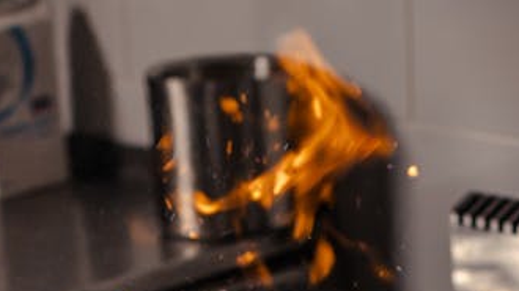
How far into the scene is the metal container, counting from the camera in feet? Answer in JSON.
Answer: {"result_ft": 8.2}
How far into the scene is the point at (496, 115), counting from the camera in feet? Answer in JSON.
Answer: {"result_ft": 7.9}
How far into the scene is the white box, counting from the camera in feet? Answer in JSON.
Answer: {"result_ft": 9.0}
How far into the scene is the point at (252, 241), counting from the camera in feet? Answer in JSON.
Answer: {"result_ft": 8.4}
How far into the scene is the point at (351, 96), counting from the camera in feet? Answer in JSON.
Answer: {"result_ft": 8.3}
